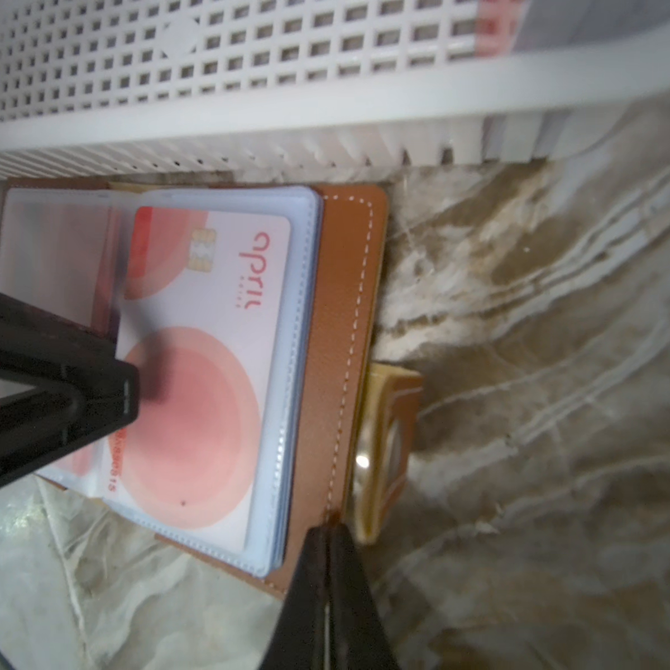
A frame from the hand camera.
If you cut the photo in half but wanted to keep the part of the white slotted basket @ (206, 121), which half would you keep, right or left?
left
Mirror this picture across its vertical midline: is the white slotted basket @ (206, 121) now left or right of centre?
right
